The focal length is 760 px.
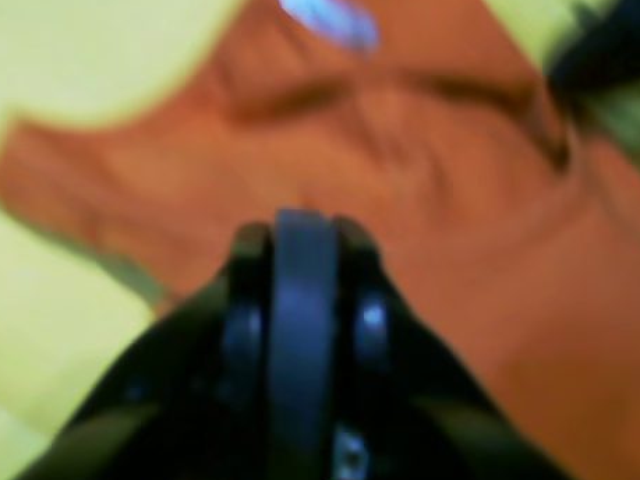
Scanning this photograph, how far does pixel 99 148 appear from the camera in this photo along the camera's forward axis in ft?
0.775

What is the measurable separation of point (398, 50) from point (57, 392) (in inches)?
6.66

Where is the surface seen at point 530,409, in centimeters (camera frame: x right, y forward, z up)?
(6.6, 23.7, -5.4)

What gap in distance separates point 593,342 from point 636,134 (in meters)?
0.114

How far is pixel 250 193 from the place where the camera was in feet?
0.796

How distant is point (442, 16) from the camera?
0.294 metres

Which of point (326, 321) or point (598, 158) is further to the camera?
point (598, 158)

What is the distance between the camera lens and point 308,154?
25.5 cm

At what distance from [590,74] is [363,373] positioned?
199 millimetres

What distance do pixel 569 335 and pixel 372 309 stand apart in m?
0.176

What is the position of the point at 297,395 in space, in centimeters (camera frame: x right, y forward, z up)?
(-0.3, 9.5, -2.0)

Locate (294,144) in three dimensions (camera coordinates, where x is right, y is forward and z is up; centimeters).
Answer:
(-0.9, 25.6, 3.1)

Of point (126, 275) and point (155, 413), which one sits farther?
point (126, 275)

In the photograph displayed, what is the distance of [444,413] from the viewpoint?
78 millimetres

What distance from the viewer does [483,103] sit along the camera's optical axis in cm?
28.3

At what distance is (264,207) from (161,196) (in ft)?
0.106

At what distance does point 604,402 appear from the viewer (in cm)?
24.6

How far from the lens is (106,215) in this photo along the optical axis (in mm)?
225

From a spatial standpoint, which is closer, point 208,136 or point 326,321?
point 326,321

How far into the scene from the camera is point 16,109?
0.234m

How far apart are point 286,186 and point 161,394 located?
0.169 m
